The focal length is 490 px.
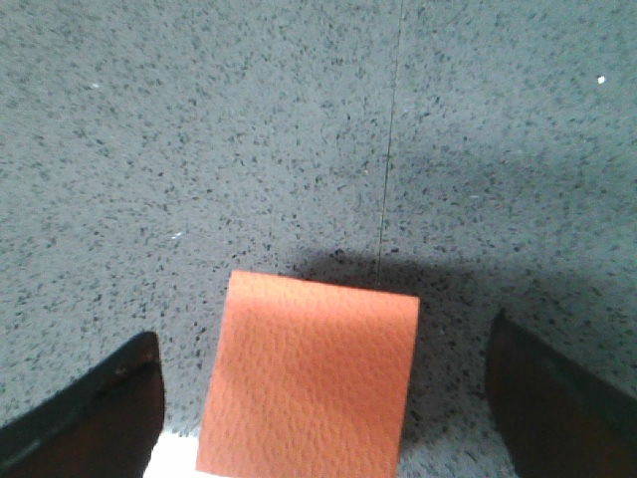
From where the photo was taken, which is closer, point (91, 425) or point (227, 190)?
point (91, 425)

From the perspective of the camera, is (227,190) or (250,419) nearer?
(250,419)

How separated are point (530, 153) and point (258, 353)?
0.486 ft

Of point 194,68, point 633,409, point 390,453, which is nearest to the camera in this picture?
point 633,409

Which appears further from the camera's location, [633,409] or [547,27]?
[547,27]

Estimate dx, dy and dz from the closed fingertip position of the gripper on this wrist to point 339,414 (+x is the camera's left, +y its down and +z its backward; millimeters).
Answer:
(-4, 23, -27)

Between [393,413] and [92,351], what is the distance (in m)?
0.147

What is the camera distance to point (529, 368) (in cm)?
9.4

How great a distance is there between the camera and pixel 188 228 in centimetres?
23.0

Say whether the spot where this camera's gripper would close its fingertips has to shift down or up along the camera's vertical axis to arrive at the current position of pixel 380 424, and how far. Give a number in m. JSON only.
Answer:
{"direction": "down", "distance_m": 0.025}

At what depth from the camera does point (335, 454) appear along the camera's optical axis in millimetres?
141

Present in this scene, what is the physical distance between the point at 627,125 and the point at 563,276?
0.240 ft

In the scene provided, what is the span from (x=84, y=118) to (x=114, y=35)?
49 mm

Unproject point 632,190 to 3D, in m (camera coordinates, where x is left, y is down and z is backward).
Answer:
(-0.133, -0.015, -0.208)

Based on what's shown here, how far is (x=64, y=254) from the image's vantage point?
235mm

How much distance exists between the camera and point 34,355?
22.5 centimetres

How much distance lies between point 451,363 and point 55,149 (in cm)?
21.5

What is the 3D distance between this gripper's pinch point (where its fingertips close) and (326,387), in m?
0.033

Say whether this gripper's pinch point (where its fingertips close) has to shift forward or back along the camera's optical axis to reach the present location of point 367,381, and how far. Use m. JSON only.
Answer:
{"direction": "forward", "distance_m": 0.028}

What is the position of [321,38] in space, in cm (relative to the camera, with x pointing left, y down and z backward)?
(-0.3, -9.4, -24.5)

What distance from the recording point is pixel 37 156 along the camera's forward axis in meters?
0.250

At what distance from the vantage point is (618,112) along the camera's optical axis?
0.217m

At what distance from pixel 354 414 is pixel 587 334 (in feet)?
0.365

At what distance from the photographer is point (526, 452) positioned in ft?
0.321

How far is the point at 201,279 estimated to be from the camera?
223 mm

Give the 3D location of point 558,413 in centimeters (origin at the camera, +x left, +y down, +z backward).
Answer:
(-4.2, 3.2, -8.5)

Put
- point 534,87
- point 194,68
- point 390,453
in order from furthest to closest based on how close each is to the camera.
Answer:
1. point 194,68
2. point 534,87
3. point 390,453
